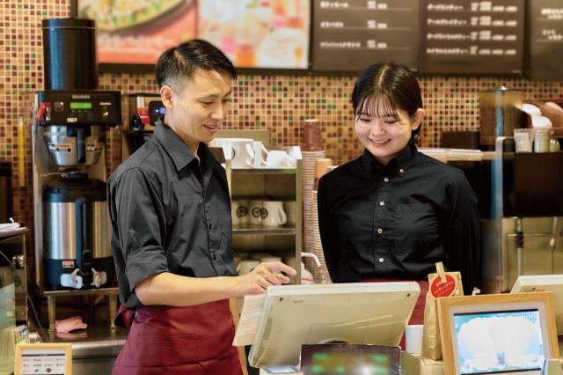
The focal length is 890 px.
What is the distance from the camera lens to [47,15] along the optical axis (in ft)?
14.6

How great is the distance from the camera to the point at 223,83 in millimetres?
2357

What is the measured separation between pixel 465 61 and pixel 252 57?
4.05 feet

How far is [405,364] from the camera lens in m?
2.31

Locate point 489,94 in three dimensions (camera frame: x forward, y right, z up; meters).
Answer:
(4.63, 1.08, 0.48)

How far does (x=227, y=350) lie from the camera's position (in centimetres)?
246

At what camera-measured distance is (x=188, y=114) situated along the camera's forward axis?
2.33 meters

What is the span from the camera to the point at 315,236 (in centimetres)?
436

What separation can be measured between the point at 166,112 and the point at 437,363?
97cm

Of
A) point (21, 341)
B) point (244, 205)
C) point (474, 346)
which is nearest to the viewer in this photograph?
point (474, 346)

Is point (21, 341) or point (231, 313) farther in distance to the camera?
point (21, 341)

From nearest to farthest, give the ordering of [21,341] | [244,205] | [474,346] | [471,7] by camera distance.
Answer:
[474,346], [21,341], [244,205], [471,7]

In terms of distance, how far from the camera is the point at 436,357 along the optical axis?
7.31 feet

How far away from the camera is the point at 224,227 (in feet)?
7.98

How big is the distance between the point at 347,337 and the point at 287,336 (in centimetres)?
16

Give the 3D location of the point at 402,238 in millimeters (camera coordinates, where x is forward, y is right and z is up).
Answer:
(2715, 369, -154)

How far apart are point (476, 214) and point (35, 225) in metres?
2.10

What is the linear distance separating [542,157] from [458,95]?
84 cm

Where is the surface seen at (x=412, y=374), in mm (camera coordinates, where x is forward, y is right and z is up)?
(2271, 333, -477)

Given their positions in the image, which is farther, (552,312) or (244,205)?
(244,205)

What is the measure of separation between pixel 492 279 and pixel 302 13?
1.72 metres

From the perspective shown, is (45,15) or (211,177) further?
(45,15)

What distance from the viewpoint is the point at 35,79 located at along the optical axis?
443 cm
